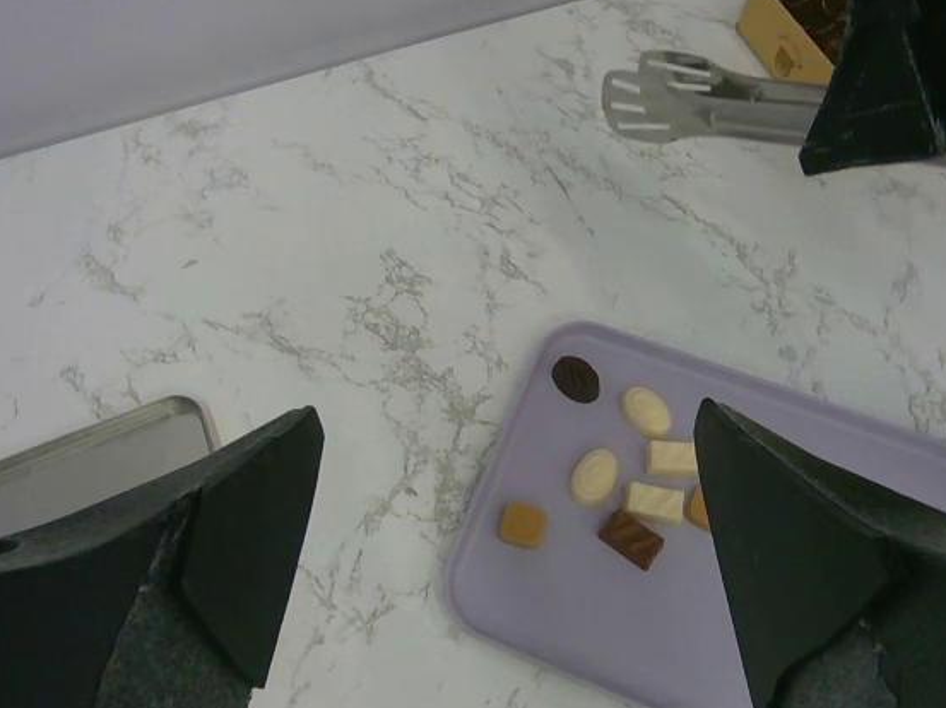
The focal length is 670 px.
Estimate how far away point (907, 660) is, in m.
0.07
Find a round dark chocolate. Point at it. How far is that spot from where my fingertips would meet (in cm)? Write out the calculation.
Where the fingertips would meet: pixel (505, 422), depth ≈ 14.9 cm
Round dark chocolate: pixel (573, 375), depth ≈ 45.2 cm
Forward = object depth - fingertip depth = 45.2 - 14.9 = 30.3 cm
Right of the fingertips ≈ 4.3 cm
Down from the fingertips ≈ 0.6 cm
Straight-line distance = √(forward² + right² + down²) = √(30.3² + 4.3² + 0.6²) = 30.6 cm
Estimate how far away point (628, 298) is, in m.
0.50
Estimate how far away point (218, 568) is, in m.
0.10
